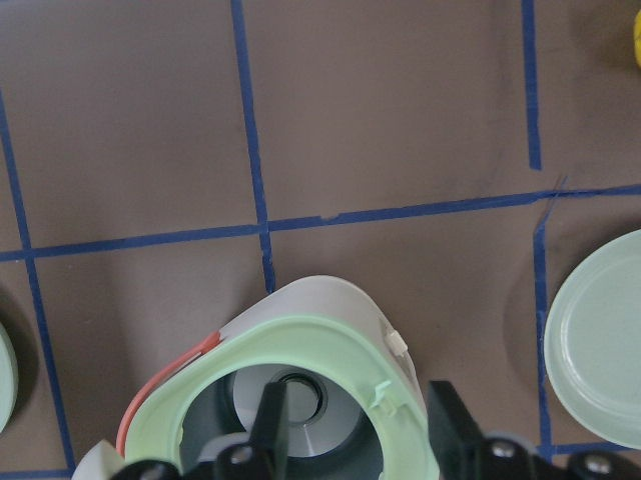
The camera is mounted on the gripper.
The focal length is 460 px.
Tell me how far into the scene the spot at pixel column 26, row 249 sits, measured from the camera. I'd say 0.459 m.
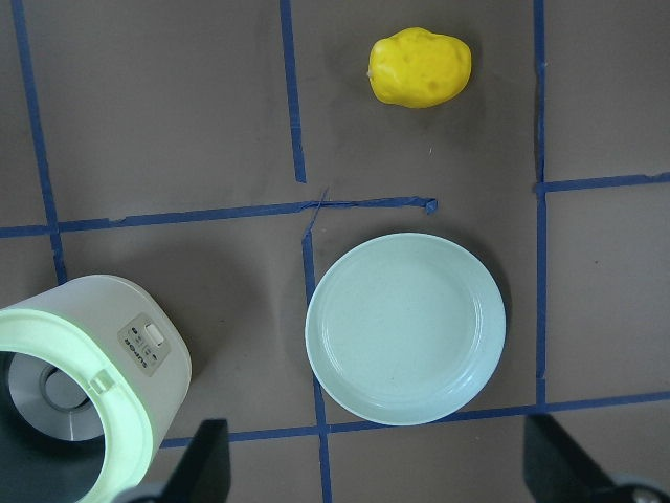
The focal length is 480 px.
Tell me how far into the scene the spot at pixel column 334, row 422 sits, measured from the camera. I'd say 0.522 m.
